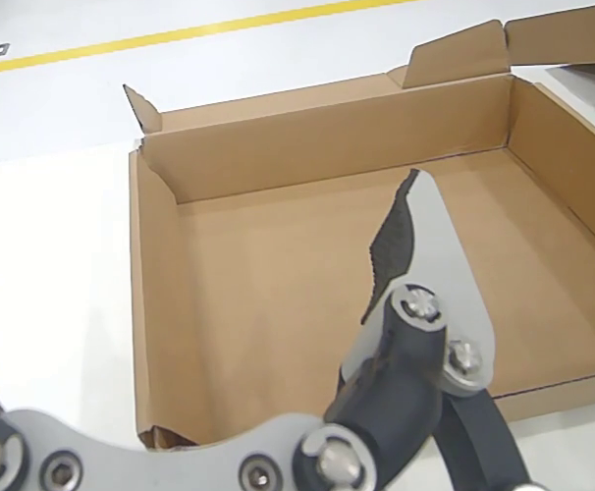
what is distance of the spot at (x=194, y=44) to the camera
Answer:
~1.885 metres
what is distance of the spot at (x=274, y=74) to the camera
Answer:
~1.759 metres
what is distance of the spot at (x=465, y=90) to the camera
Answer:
~0.414 metres
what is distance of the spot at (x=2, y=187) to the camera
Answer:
~0.413 metres
